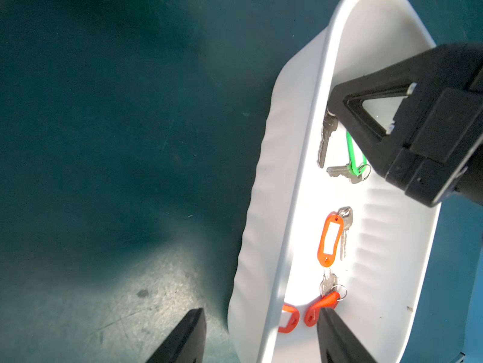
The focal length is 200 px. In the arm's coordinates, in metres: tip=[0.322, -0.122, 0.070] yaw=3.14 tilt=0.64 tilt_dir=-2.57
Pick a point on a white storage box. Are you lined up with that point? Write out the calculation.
White storage box: at (375, 33)
Where the gripper would land if it went straight down: (262, 308)
Error right in the picture ≈ 0.067 m
Error up in the picture ≈ 0.126 m
Picture right, in the arm's axes = (cos(yaw), sin(yaw)) = (cos(3.14), sin(3.14)) = (-1.000, 0.002)
Picture up, in the arm's axes = (-sin(yaw), cos(yaw)) = (-0.002, -1.000)
Move = error right · picture right + error up · picture up = 0.067 · (-1.000, 0.002) + 0.126 · (-0.002, -1.000) = (-0.067, -0.126) m
Goal = tip + move = (0.322, -0.122) + (-0.067, -0.126) = (0.255, -0.248) m
Distance to move = √((-0.067)² + (-0.126)²) = 0.143 m
Lined up (within 0.02 m)? 0.143 ≥ 0.02, so no
